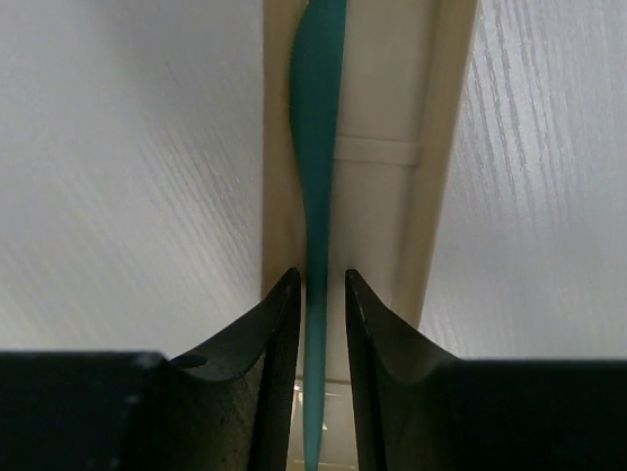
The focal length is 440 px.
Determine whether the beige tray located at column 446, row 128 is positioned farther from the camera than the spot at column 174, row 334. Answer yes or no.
no
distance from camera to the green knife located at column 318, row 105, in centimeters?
Roughly 13 cm from the viewpoint.
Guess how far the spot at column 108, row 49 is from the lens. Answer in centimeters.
The camera is 13 cm from the spot at column 108, row 49.
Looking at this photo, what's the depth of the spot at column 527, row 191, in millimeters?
It's about 135 mm away.
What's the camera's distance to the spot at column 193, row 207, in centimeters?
That's 15 cm.
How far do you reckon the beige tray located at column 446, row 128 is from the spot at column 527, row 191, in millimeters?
My estimate is 33 mm.
